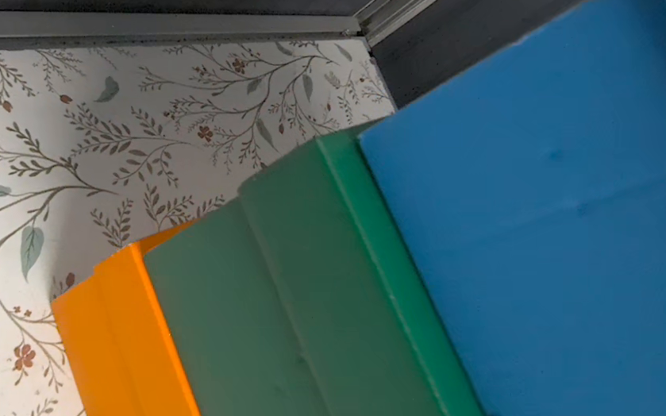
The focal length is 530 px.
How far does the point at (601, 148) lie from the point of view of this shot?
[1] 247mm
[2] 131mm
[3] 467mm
[2] 131mm
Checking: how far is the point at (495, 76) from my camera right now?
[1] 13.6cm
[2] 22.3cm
[1] 13.6cm
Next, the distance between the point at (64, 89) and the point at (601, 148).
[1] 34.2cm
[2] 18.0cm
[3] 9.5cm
[1] 34.2cm
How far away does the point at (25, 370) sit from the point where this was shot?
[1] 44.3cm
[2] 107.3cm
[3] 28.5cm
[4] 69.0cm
[3] 28.5cm
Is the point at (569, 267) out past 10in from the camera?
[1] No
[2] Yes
[1] No
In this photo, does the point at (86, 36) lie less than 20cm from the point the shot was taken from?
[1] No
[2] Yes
[1] No
